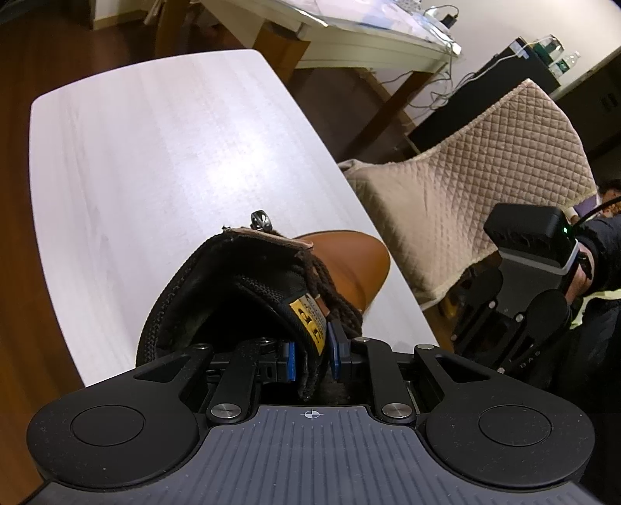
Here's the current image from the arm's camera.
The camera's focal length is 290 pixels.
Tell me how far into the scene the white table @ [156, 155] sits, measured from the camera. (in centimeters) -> About 30.3 centimeters from the camera.
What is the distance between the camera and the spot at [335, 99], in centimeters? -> Approximately 165.3 centimeters.
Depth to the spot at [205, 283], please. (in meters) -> Estimated at 0.115 meters.
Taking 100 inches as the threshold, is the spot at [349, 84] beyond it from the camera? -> no
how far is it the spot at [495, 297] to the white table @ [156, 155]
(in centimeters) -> Around 39.1 centimeters, point to point.
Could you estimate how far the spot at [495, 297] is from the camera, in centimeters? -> Somewhere near 22.0 centimeters.
